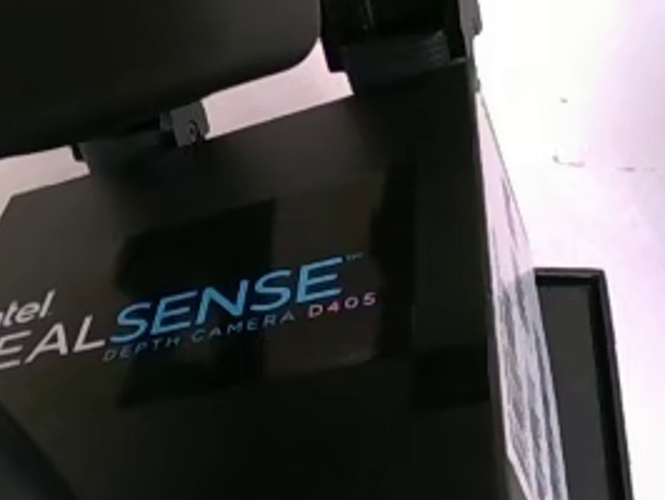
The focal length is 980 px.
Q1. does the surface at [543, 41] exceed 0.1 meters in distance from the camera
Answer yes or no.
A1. yes

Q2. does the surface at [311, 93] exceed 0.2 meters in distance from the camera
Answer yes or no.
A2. yes

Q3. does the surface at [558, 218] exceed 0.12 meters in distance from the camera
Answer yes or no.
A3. yes

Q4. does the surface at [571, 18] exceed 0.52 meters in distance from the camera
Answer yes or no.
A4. no

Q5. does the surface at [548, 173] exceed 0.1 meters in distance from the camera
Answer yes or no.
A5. yes

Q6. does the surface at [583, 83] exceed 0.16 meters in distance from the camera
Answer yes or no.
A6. yes

